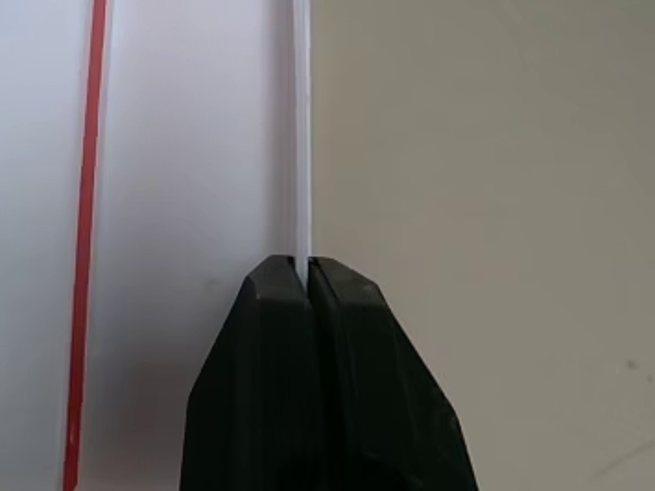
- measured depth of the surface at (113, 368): 12.0 cm
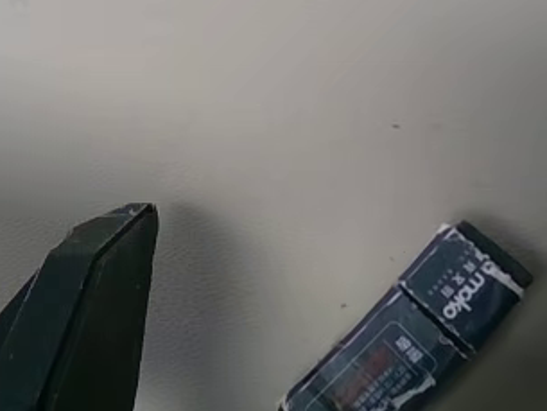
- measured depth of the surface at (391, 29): 12.9 cm
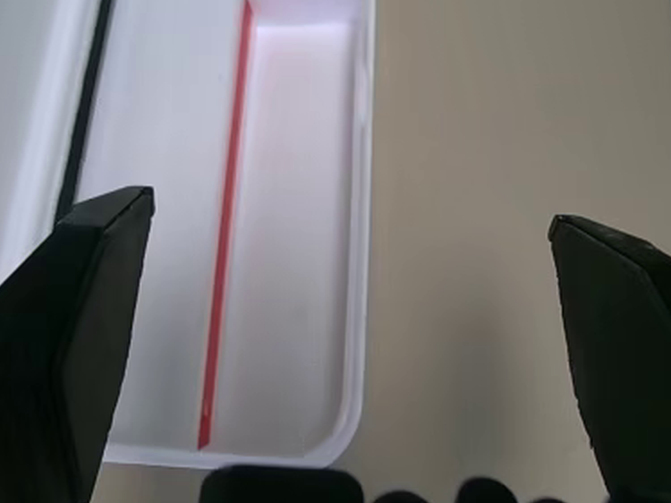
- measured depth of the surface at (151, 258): 19.5 cm
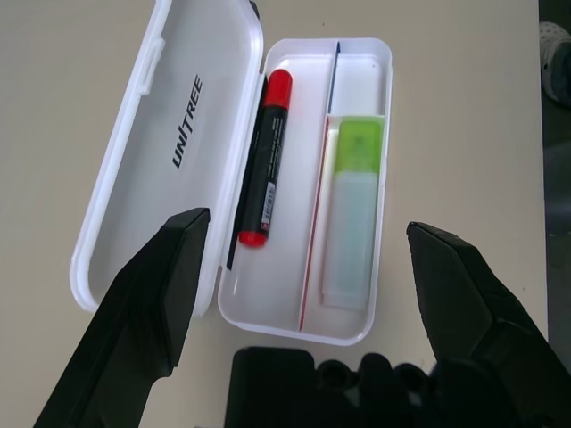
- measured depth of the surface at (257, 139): 22.7 cm
